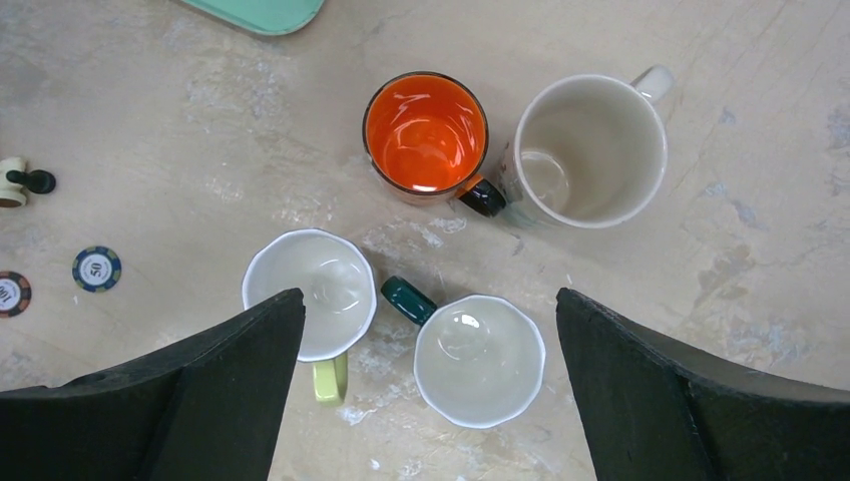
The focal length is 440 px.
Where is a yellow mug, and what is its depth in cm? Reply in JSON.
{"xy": [311, 261], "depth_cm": 28.3}
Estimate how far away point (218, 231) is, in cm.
38.1
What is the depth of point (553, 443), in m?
0.386
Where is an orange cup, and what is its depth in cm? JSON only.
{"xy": [426, 134], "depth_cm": 38.1}
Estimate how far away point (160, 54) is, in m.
0.384
